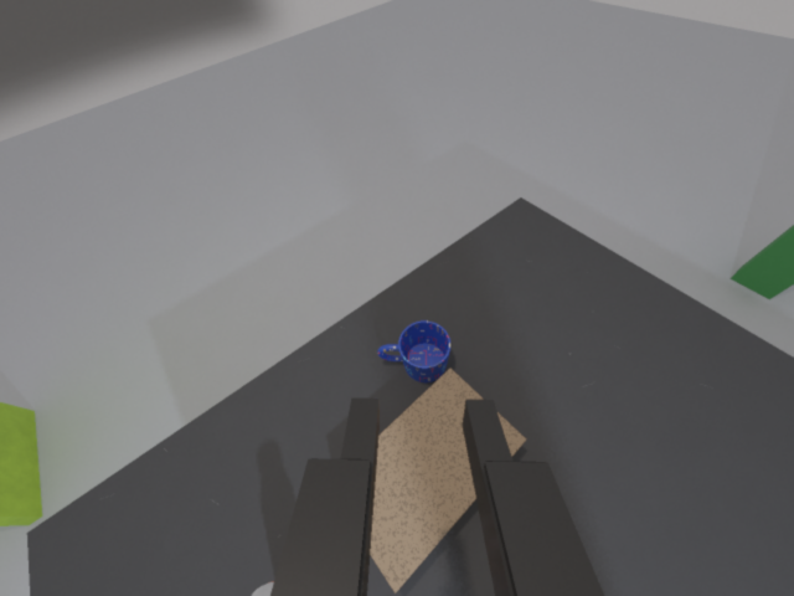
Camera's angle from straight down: 34 deg
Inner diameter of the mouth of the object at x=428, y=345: 0.07 meters
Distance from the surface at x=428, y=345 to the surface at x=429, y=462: 0.20 meters
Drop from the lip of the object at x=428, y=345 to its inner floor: 0.07 meters
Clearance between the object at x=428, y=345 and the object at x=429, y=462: 0.01 meters
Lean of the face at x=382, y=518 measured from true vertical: 90 deg
